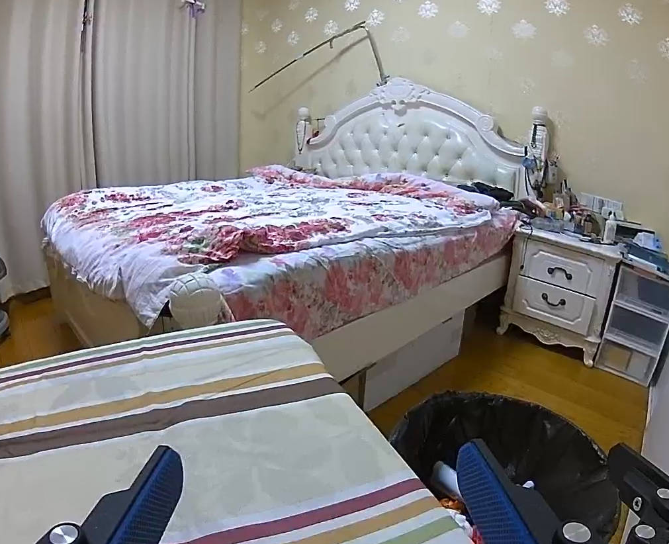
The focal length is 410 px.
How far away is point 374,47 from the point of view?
2566 mm

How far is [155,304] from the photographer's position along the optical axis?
0.687m

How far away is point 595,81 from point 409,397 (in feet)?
6.368

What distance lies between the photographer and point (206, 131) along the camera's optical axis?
10.029ft

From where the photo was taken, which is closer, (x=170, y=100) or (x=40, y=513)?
(x=40, y=513)

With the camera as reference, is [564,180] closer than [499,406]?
No

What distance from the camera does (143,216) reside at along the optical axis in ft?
4.308

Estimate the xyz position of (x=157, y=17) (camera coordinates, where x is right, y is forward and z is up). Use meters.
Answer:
(-1.293, 2.460, 2.030)

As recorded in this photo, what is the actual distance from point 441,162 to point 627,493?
242.0cm

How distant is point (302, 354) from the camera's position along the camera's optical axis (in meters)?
0.438

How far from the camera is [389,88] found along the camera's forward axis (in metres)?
2.481

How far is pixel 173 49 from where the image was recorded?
8.653 feet

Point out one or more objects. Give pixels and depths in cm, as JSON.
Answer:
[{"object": "trash bin", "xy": [505, 429], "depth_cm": 46.3}]

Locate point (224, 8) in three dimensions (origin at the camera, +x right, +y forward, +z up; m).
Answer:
(-0.877, 2.843, 2.298)

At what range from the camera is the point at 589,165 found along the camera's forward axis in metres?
1.828

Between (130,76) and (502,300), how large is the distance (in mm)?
2866

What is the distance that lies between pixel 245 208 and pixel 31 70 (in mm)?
2126

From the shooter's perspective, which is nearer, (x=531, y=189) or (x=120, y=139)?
(x=531, y=189)
